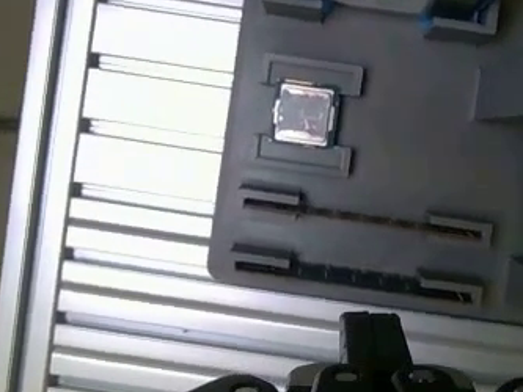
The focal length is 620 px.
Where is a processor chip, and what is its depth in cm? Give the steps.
Location: (305, 105)
Opposite edges: (273, 112), (334, 116)
Apparent size = √((334 − 273)² + (116 − 112)²) = 61 px
Real size ≈ 3.5 cm
Distance = focal length × real size / apparent size = 620 × 3.5 / 61 = 35.6 cm
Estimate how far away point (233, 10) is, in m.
0.369
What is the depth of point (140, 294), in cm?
38.0
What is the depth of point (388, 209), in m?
0.367
